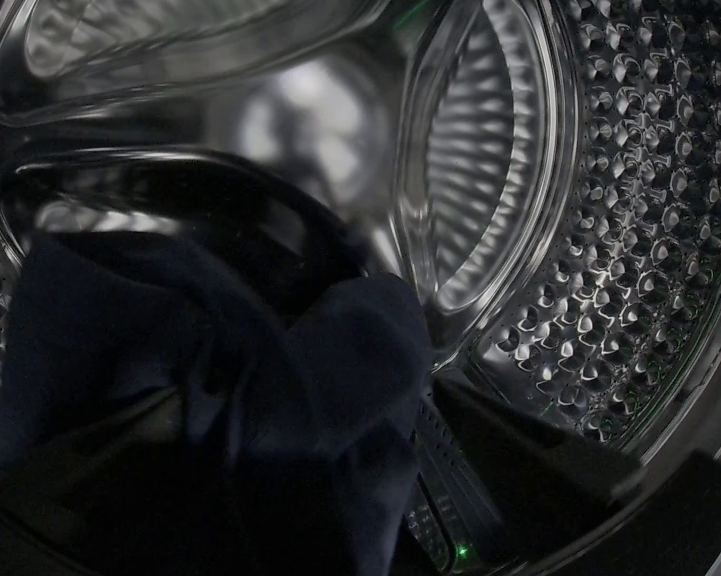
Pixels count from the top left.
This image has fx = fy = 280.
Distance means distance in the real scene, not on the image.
The distance of the spot at [187, 10] from the spot at [172, 174] is about 0.094 m.
The segment joining the spot at [370, 44] and the spot at [442, 88] has a length of 0.053 m.
Ranking the spot at [326, 1] and the spot at [107, 208] by depth, the farther comes out as the spot at [107, 208].
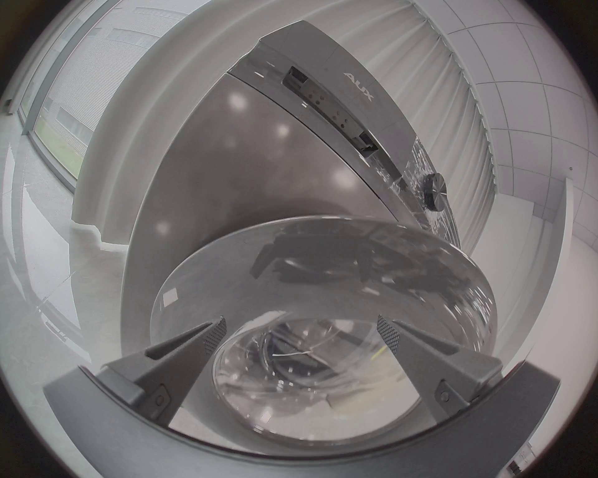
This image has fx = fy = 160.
The distance of the spot at [171, 298] from the spot at [178, 261] is about 0.041 m.
The segment joining the spot at [165, 298] and the spot at [327, 139] has a length of 0.228 m.
Ranking the spot at [193, 175] and the spot at [178, 261] by depth, the farther comes out as the spot at [178, 261].
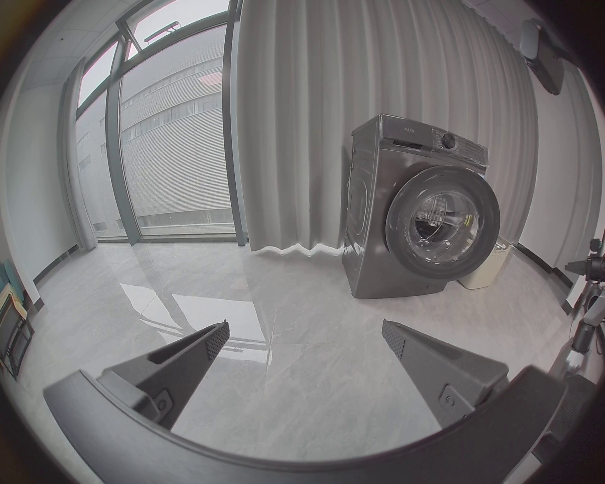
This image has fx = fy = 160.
The distance of the spot at [246, 103] from the spot at [348, 376] is about 1.448 m.
The segment joining the spot at [323, 289] and the spot at [189, 173] has a length of 1.429 m.
Ranking the spot at [246, 103] and the spot at [231, 149] by depth, the farther comes out as the spot at [231, 149].
